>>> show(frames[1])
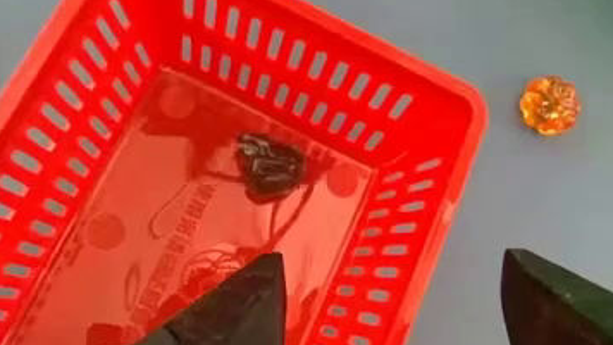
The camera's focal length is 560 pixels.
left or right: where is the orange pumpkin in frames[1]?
Right.

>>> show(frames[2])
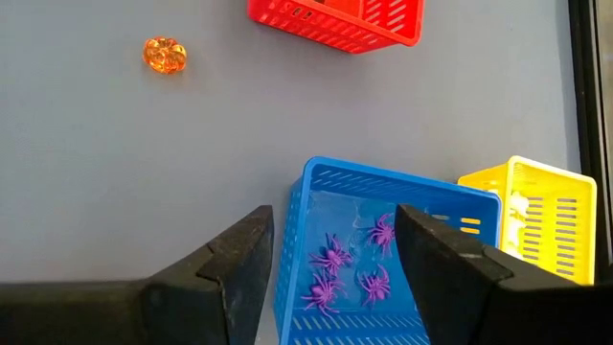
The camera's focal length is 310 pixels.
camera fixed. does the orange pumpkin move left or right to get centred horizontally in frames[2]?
Right.

